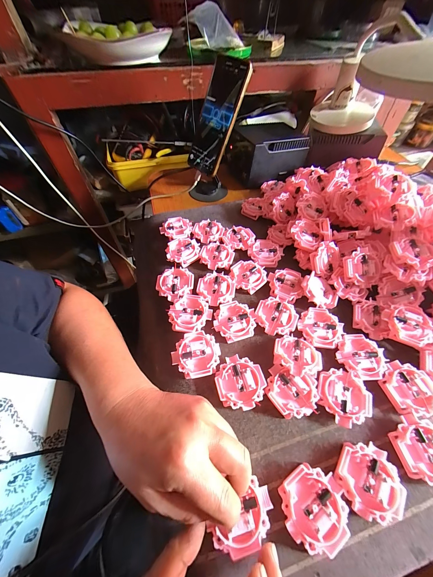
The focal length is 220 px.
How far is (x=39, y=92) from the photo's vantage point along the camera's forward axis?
376mm

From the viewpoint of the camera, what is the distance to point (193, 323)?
0.275m

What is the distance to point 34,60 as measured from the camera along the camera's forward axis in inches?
14.58

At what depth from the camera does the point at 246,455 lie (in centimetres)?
17.4

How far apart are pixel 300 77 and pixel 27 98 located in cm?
53.7

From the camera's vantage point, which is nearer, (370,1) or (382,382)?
(382,382)

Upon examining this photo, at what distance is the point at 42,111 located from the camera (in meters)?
0.395

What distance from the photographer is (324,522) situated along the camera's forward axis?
0.177 meters

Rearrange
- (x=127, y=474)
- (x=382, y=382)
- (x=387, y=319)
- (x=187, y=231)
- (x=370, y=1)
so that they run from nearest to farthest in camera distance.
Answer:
(x=127, y=474), (x=382, y=382), (x=387, y=319), (x=187, y=231), (x=370, y=1)

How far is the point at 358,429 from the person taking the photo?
22.8cm

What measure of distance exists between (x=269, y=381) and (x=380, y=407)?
123 millimetres

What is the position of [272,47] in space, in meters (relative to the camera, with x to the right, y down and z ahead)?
(0.122, -0.526, 0.480)

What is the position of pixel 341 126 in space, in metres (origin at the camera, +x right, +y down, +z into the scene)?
(0.272, -0.350, 0.477)

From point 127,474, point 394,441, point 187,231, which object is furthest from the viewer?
point 187,231

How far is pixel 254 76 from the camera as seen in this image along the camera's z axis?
0.450 meters

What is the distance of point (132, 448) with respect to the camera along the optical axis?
163 mm

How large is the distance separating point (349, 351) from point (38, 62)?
0.658 metres

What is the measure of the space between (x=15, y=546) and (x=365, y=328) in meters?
0.397

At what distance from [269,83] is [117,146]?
38.4 cm

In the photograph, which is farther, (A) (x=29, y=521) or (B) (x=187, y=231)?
(B) (x=187, y=231)

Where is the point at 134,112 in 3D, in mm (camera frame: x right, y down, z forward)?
(-225, -482, 602)

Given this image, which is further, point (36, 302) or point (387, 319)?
point (387, 319)

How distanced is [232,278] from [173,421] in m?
0.198
